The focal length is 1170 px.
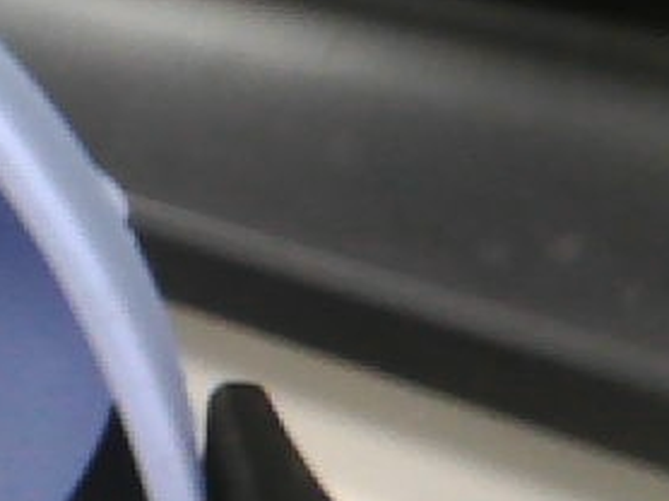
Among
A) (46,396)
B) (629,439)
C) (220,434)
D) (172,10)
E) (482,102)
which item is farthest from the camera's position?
(172,10)

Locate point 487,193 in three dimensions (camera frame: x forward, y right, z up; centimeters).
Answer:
(31.0, 3.9, 1.5)

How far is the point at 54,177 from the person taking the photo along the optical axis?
3.27 inches

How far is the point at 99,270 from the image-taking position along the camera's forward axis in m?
0.083

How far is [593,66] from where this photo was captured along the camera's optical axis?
305 millimetres

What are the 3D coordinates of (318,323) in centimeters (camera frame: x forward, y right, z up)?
(30.2, -0.4, -1.8)

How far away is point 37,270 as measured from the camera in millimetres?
126

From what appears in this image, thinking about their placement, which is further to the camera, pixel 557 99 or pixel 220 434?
pixel 557 99

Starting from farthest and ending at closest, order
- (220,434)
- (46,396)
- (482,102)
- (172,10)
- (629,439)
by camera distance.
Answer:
(172,10) → (482,102) → (629,439) → (46,396) → (220,434)

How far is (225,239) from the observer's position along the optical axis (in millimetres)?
299

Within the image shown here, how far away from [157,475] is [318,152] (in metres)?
0.242

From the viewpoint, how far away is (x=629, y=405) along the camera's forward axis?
0.284 metres

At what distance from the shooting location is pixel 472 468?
36.2 centimetres

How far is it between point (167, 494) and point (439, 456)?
0.936 feet

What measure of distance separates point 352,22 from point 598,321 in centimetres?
10.1

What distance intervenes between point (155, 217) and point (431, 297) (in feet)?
0.245

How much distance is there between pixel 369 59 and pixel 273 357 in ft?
0.343

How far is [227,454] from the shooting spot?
9.9cm

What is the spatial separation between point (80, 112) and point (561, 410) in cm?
15.9

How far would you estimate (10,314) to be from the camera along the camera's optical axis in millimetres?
130

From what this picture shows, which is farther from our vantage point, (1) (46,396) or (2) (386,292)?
(2) (386,292)

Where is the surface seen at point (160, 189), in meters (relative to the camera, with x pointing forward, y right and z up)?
(0.333, -0.050, 0.017)

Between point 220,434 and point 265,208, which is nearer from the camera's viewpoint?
point 220,434
